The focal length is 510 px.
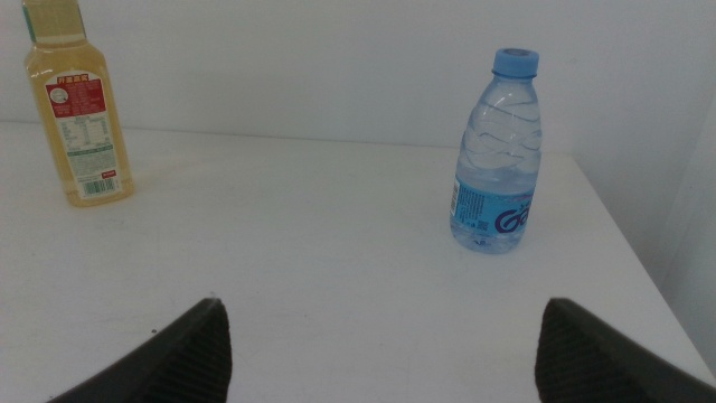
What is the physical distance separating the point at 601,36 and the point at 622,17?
2.7 cm

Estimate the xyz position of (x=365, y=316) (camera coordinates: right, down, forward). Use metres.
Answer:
(0.005, 0.083, 0.362)

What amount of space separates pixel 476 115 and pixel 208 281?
24.2cm

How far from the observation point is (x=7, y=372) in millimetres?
305

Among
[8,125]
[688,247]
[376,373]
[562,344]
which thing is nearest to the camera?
[562,344]

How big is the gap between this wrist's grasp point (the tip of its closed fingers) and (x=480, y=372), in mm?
230

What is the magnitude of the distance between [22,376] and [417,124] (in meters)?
0.467

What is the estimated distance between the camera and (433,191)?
530 millimetres

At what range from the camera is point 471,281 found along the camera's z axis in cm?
40.2

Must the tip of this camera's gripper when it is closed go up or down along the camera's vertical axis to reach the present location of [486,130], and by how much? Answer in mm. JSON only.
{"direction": "up", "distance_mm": 85}

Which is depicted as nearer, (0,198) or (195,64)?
(0,198)

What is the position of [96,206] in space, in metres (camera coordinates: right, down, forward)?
(-0.245, 0.006, 0.478)

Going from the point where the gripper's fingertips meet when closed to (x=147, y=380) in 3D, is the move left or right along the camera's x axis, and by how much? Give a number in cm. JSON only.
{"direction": "left", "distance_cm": 4.0}

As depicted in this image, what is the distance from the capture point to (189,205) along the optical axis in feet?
1.593

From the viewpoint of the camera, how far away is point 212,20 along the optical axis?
57.3cm

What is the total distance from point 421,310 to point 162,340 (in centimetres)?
29.4

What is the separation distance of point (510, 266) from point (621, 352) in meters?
0.342

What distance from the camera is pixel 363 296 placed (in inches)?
14.96

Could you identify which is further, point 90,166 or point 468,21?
point 468,21

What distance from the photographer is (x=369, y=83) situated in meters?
0.600

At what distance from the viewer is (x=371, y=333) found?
0.348 meters

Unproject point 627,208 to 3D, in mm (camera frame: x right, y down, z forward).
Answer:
(349, 11, 661)

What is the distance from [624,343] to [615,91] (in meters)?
0.568

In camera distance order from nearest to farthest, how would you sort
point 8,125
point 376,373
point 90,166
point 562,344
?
1. point 562,344
2. point 376,373
3. point 90,166
4. point 8,125

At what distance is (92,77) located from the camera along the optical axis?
428 mm

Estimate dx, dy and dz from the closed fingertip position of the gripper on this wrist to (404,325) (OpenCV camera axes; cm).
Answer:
(2.6, 5.6, 23.8)

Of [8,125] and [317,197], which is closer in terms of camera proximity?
[317,197]
